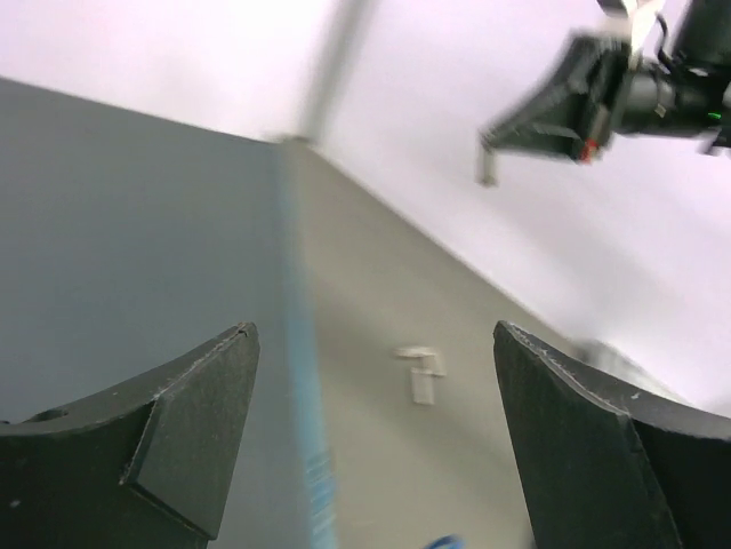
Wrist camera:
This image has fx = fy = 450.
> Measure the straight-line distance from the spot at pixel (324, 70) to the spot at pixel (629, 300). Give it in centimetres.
69.5 cm.
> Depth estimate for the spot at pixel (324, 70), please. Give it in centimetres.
82.2 cm.
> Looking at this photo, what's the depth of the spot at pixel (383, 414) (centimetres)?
59.8 cm.
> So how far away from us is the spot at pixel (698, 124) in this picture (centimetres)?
38.5 cm.
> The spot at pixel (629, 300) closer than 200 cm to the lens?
Yep.
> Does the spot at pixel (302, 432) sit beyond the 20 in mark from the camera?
Nope.
